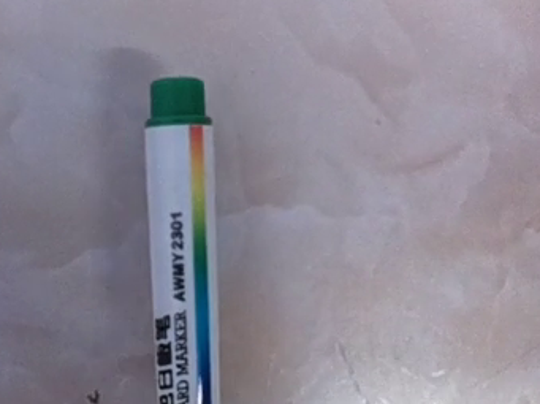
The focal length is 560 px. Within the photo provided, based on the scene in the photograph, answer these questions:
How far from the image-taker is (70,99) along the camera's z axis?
9.5 cm

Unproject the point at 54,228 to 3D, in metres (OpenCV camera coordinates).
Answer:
(-0.038, 0.005, 0.095)

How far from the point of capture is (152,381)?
0.324 feet

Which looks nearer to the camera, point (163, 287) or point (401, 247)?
point (163, 287)

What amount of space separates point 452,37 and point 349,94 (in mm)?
26

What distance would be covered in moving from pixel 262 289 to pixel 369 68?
0.046 m

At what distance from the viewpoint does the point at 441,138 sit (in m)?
0.107

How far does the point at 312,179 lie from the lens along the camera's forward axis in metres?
0.102

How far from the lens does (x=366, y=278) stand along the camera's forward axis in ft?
0.344

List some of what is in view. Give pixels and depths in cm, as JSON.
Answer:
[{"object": "whiteboard marker", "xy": [181, 290], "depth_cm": 8.5}]

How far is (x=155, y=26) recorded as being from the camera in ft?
0.318

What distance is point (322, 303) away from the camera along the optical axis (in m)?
0.104

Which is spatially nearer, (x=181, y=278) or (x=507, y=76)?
(x=181, y=278)

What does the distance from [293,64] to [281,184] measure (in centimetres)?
2.2

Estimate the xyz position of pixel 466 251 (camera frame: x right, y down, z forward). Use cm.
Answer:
(4.0, 1.0, 10.8)

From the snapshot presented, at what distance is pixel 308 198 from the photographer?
0.102m

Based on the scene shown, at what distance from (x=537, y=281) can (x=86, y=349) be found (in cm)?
9.3
